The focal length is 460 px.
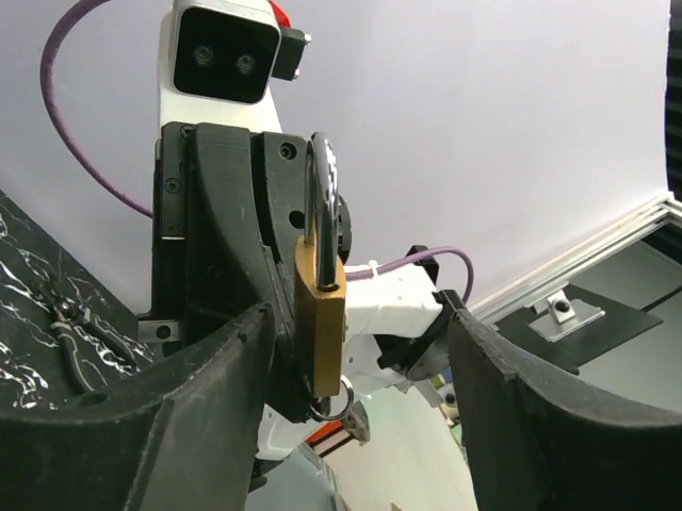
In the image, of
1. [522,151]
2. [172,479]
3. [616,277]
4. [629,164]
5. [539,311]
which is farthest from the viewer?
[616,277]

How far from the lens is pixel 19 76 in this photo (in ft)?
1.949

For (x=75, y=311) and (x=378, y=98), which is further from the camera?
(x=378, y=98)

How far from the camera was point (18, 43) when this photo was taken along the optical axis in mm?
579

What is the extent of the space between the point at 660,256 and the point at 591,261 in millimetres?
3082

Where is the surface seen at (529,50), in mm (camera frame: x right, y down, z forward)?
(280, -305, 667)

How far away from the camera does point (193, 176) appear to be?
0.191 meters

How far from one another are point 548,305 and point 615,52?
472mm

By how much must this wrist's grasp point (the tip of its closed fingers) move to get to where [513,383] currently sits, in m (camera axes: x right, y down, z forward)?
(0.026, 0.005, -0.064)

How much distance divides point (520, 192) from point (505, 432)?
2.564ft

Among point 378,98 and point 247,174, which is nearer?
point 247,174

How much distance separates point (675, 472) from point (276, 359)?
119 millimetres

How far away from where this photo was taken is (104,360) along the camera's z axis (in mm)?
618

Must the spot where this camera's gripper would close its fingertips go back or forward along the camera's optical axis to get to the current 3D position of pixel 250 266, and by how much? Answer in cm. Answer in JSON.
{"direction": "forward", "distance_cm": 1.9}

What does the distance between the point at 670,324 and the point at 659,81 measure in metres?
2.892

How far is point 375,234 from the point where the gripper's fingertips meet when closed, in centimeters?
64.0

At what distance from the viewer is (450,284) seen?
88.5cm

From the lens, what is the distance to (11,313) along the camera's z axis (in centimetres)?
52.3

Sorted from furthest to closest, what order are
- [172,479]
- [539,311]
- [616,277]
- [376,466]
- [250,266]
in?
[616,277] → [376,466] → [539,311] → [250,266] → [172,479]

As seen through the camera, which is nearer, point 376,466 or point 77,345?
point 77,345

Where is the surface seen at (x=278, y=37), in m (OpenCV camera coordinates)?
(-0.027, -0.095, 0.203)

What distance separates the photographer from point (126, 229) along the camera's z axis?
2.312 ft

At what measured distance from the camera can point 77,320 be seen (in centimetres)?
60.1

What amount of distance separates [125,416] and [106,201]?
0.697m

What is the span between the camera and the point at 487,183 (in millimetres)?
778

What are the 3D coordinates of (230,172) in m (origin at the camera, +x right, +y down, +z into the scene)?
(-0.044, -0.033, 0.188)

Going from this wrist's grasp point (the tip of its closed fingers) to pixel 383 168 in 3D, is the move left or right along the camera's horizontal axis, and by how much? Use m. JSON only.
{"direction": "right", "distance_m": 0.061}
